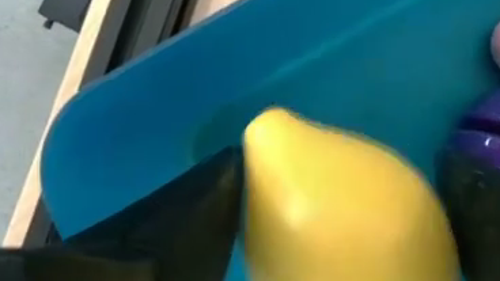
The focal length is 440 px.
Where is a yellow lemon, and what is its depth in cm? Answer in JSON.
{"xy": [351, 257], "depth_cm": 7.0}
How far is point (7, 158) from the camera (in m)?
1.012
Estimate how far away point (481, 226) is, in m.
0.084
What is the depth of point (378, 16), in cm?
15.1
